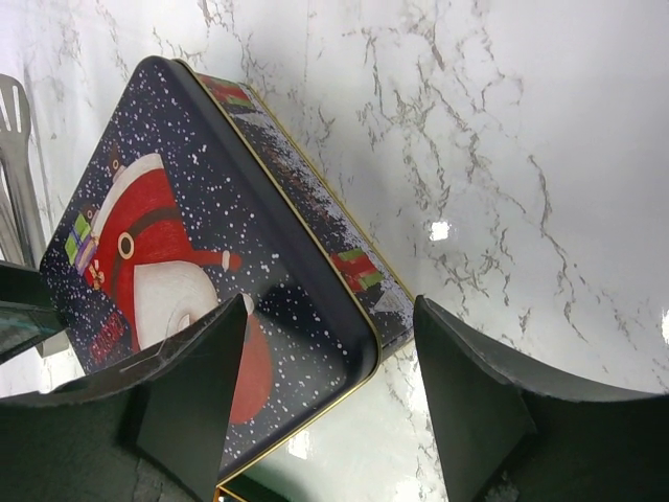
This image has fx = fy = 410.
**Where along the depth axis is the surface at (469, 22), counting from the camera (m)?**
Roughly 0.155 m.

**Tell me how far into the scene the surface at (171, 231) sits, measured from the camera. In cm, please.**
Approximately 17.7 cm.

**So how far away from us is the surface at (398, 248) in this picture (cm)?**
Around 18.7 cm.

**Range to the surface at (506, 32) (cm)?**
Somewhere near 14.9 cm.

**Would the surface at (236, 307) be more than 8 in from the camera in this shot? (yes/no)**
No

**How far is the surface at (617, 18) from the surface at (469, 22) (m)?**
I'd say 0.048 m.

